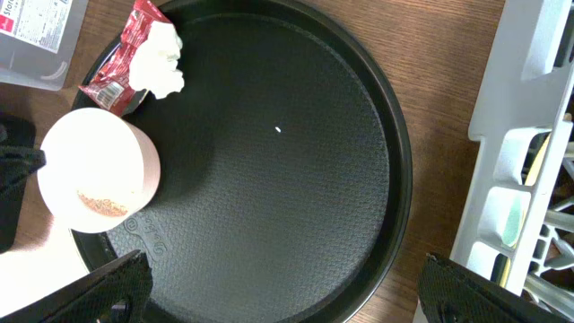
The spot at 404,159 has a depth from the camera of 25.0 centimetres.
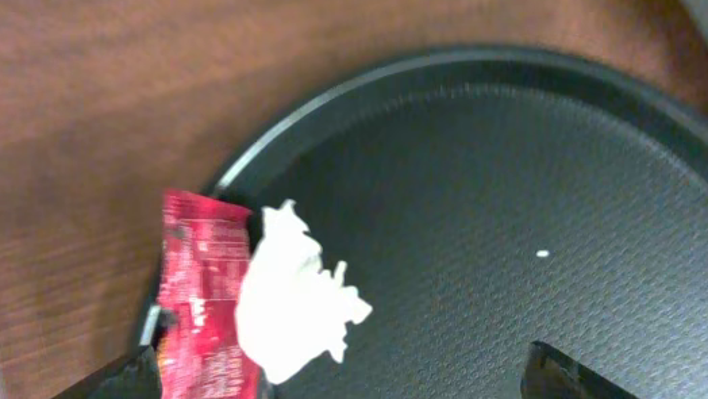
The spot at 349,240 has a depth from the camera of 22.3 centimetres.
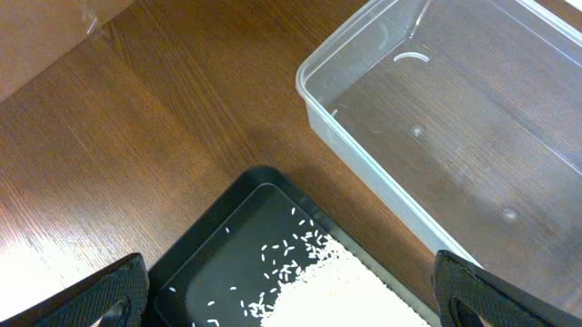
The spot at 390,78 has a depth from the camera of 32.6 centimetres.
